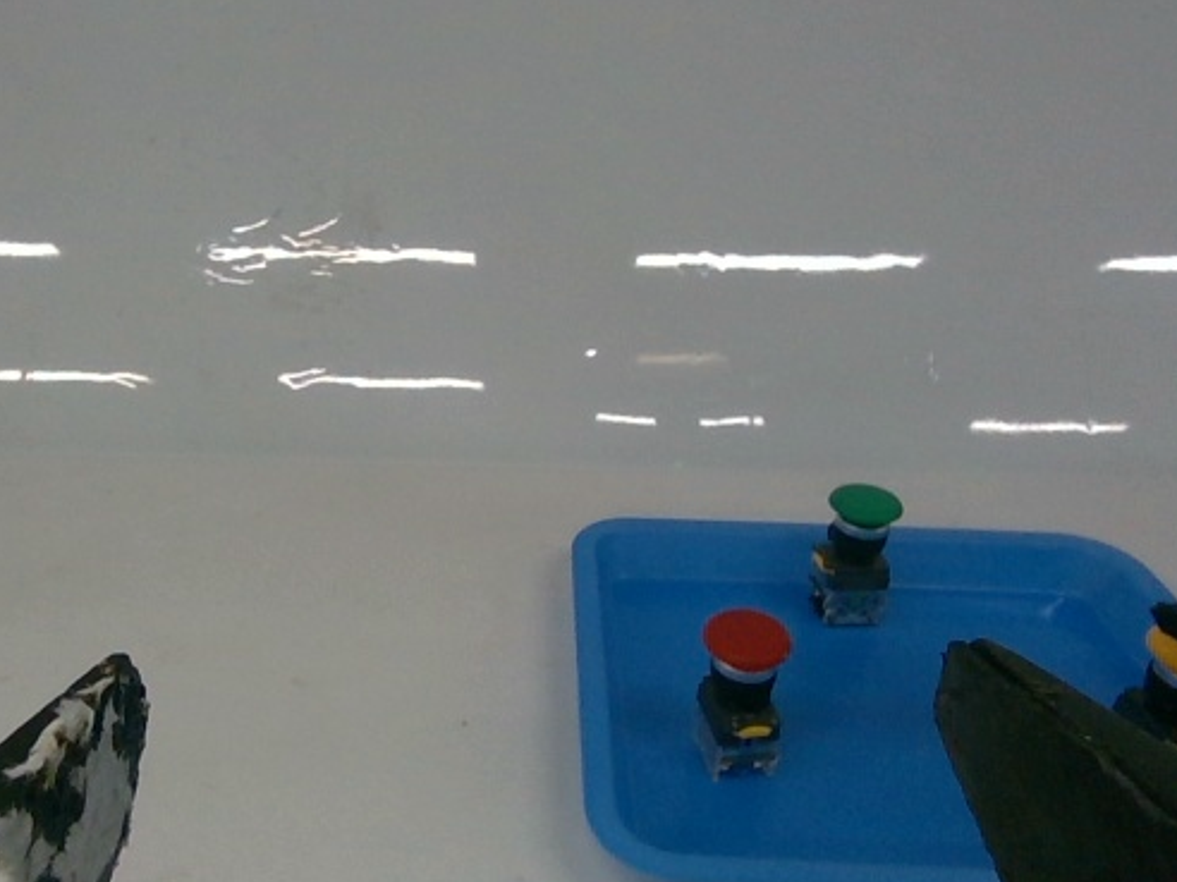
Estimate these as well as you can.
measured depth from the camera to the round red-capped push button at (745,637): 42.8cm
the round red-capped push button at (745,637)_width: 3.8cm
